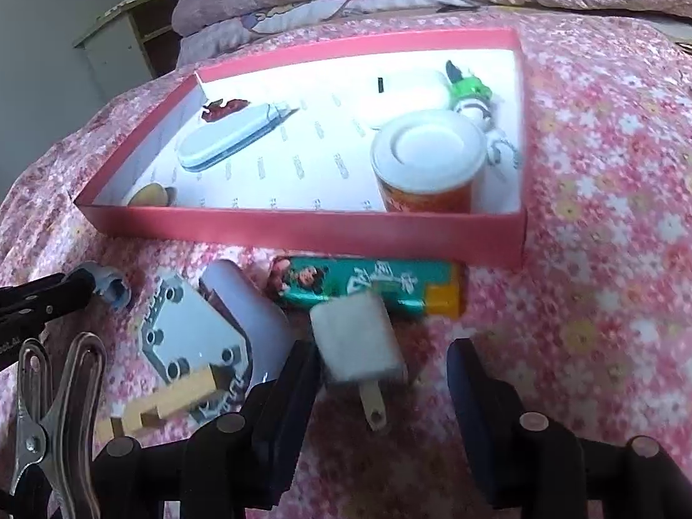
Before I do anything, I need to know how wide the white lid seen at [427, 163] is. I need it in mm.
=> roughly 40 millimetres
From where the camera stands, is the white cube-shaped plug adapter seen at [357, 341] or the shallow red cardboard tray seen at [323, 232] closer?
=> the white cube-shaped plug adapter
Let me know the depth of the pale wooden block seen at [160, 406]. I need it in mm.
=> roughly 120 millimetres
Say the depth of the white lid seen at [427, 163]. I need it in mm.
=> roughly 127 millimetres
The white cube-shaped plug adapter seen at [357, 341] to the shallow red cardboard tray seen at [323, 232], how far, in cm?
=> roughly 5.2 centimetres
